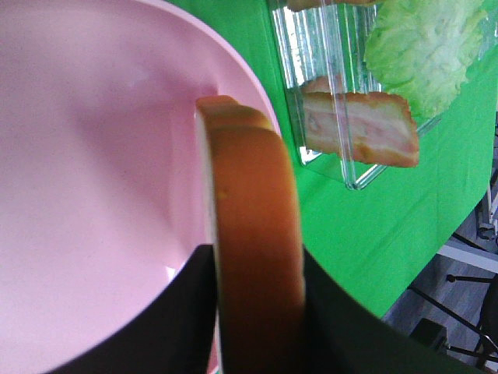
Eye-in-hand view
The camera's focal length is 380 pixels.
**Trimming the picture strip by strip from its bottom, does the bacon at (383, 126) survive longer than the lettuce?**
no

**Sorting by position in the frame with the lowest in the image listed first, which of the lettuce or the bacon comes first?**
the bacon

